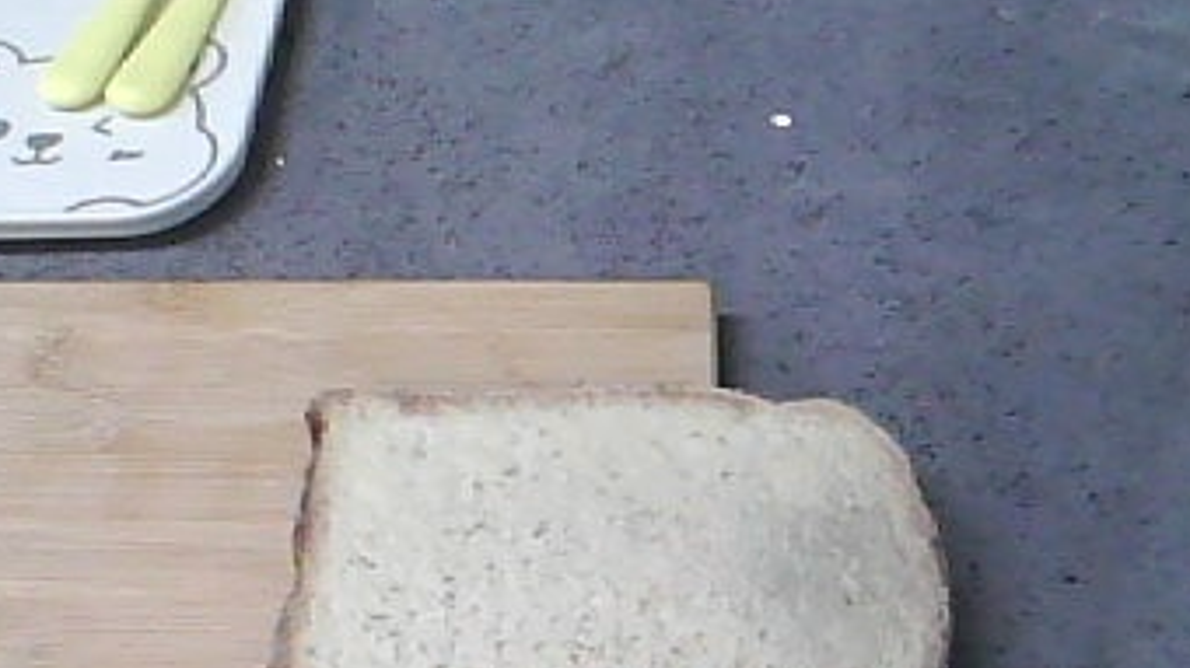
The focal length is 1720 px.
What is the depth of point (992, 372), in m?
0.44
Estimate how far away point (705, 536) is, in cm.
36.8
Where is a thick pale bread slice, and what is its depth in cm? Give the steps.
Position in the image: (610, 613)
Edges: (282, 617), (947, 608)
Span in pixels = sqrt((947 - 282)**2 + (617 - 608)**2) = 665 px
Real span ~ 13.7 cm
Depth = focal length * real span / span in pixels = 1720 * 13.7 / 665 = 35.4 cm
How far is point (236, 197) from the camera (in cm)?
51.9
